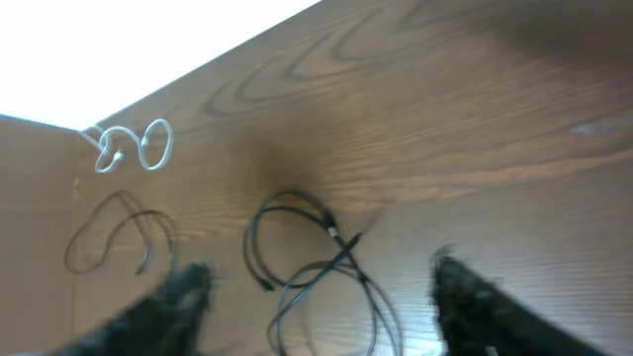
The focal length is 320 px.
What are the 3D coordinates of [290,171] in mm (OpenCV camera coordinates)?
(-37, -8, 518)

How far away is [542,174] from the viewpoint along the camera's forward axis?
345 millimetres

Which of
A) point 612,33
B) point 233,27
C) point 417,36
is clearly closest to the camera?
point 612,33

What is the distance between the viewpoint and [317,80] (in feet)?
1.676

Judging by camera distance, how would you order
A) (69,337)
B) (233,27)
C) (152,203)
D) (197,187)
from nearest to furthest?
(233,27) → (197,187) → (152,203) → (69,337)

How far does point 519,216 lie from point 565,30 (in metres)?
0.211

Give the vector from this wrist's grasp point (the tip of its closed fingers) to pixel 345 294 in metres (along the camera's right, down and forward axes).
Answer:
(0.045, 0.129, 0.351)

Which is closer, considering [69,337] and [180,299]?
[180,299]

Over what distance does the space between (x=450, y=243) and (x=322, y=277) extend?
0.601ft

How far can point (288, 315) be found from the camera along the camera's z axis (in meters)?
0.488

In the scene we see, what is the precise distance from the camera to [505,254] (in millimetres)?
354

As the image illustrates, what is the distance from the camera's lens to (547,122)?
1.144 ft

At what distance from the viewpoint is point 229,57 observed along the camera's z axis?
24.44 inches

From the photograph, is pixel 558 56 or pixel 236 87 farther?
pixel 236 87

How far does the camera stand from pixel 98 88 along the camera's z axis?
709mm

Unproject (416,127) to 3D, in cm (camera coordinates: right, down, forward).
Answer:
(13.6, -6.5, 42.1)

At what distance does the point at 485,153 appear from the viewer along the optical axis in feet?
1.234

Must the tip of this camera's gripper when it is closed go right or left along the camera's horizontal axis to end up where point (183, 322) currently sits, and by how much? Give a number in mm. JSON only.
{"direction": "left", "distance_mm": 32}

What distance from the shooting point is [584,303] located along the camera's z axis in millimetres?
316

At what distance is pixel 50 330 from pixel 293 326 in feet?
2.246

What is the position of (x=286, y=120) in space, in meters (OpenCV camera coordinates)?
(-0.045, -0.093, 0.533)

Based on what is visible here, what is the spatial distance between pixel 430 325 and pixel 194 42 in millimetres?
600

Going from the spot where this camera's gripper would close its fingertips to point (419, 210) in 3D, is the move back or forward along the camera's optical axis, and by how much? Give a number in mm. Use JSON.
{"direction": "forward", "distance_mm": 313}

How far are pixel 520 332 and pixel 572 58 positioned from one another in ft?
1.335

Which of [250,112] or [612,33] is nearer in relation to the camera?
[612,33]

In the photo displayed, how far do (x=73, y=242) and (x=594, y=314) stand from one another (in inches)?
41.53

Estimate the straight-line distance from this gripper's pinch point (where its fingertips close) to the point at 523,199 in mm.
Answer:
346
